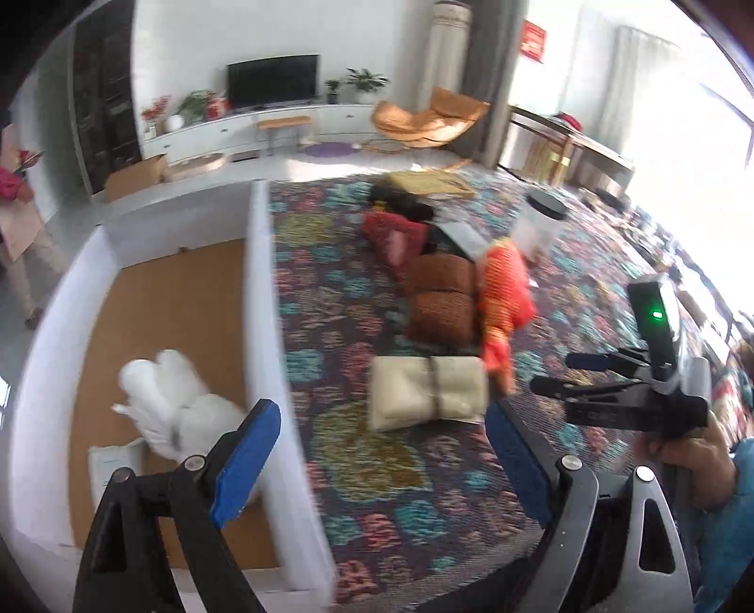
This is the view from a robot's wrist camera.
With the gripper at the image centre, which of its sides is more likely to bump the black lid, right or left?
right
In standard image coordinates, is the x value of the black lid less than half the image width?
no
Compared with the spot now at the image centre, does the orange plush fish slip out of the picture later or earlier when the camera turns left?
earlier
